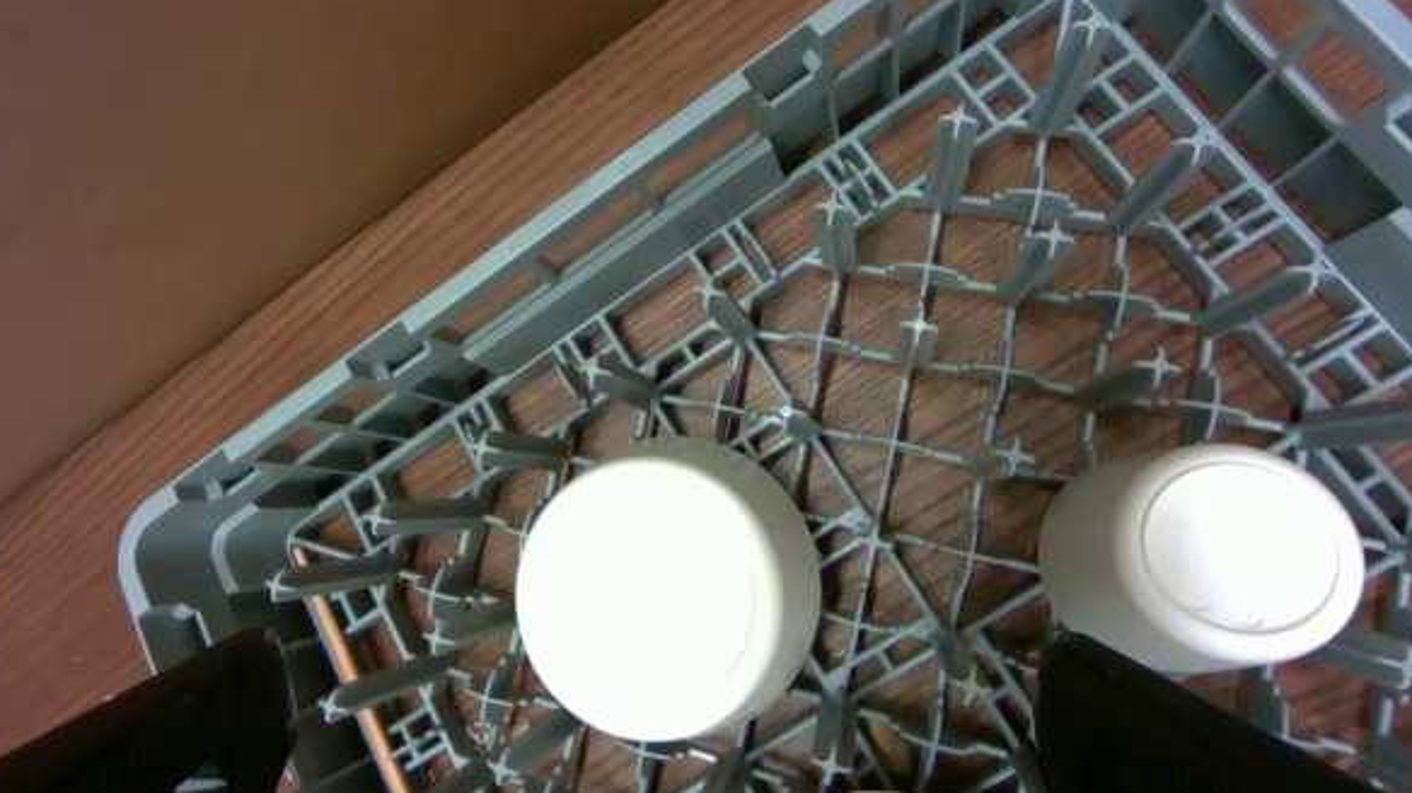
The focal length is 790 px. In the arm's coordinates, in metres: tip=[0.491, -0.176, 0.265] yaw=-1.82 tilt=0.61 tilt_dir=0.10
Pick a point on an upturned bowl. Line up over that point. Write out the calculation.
Upturned bowl: pixel (668, 588)
Where the gripper would land: (788, 560)
Gap right in the image ≈ -0.040 m
Gap up in the image ≈ -0.009 m
Image right, in the arm's axes = (cos(yaw), sin(yaw)) = (cos(-1.82), sin(-1.82)) = (-0.247, -0.969)
Image up, in the arm's axes = (-sin(yaw), cos(yaw)) = (0.969, -0.247)
Move = gap right × image right + gap up × image up = -0.040 × (-0.247, -0.969) + (-0.009) × (0.969, -0.247) = (0.001, 0.041) m
New position = tip + move = (0.491, -0.176) + (0.001, 0.041) = (0.492, -0.135) m
Length of the move = √(0.001² + 0.041²) = 0.041 m
Lined up before moving (within 0.02 m)? 0.041 ≥ 0.02, so no
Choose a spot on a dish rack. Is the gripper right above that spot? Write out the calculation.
Dish rack: pixel (499, 317)
Where the gripper would land: (788, 560)
Gap right in the image ≈ -0.125 m
Gap up in the image ≈ 0.099 m
Image right, in the arm's axes = (cos(yaw), sin(yaw)) = (cos(-1.82), sin(-1.82)) = (-0.247, -0.969)
Image up, in the arm's axes = (-sin(yaw), cos(yaw)) = (0.969, -0.247)
Move = gap right × image right + gap up × image up = -0.125 × (-0.247, -0.969) + 0.099 × (0.969, -0.247) = (0.127, 0.097) m
New position = tip + move = (0.491, -0.176) + (0.127, 0.097) = (0.618, -0.079) m
Length of the move = √(0.127² + 0.097²) = 0.160 m
Lined up (within 0.02 m)? 0.160 ≥ 0.02, so no
